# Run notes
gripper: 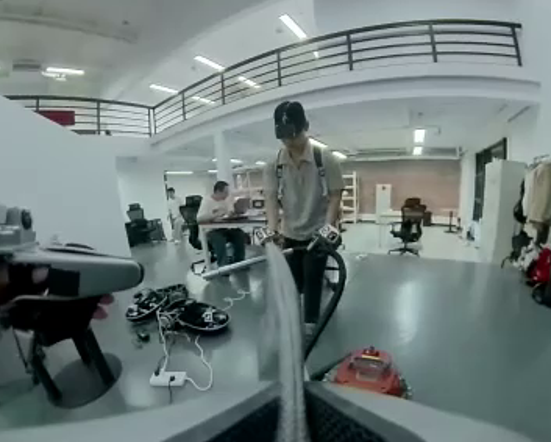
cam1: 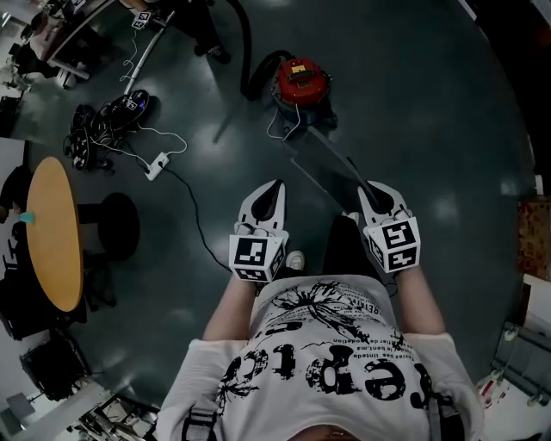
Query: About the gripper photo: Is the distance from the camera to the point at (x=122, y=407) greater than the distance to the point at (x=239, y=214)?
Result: No
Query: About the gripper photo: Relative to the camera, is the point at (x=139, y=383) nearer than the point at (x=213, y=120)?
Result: Yes
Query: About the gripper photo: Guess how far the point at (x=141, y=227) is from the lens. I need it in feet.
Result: Its depth is about 20.7 feet.
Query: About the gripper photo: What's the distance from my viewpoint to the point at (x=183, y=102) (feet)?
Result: Estimated at 17.8 feet.
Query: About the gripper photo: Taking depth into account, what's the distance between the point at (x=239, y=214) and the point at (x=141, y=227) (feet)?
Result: Straight line: 15.0 feet.
